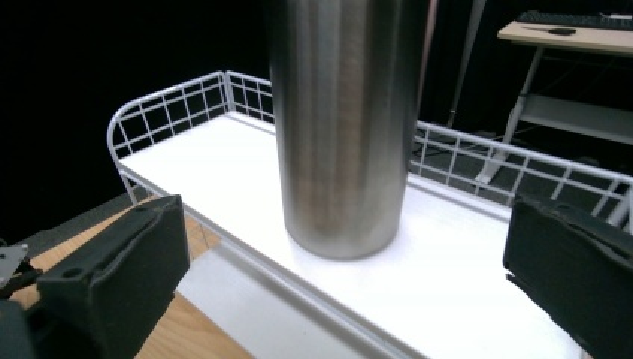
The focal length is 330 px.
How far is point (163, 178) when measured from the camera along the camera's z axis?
0.306 metres

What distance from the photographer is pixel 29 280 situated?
0.399m

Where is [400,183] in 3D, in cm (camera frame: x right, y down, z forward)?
(5.3, 0.3, 20.4)

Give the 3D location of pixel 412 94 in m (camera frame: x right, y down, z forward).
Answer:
(0.052, -0.045, 0.174)

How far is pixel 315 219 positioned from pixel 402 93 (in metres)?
0.091

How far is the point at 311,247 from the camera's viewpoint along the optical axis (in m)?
0.223

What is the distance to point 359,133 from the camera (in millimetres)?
171

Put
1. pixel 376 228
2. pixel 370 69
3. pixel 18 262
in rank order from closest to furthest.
1. pixel 370 69
2. pixel 376 228
3. pixel 18 262

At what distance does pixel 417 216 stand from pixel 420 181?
0.165 ft

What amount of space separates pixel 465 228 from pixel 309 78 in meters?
0.170

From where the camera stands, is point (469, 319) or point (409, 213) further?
point (409, 213)

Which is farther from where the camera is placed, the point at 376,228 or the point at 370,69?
the point at 376,228

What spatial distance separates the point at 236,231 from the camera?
0.246 metres

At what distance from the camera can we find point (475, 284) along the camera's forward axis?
20.6cm

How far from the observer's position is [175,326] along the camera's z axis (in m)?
0.389

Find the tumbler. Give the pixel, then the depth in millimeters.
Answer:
(339, 127), 169 millimeters

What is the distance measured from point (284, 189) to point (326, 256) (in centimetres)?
5.4

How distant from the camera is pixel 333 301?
0.199 m
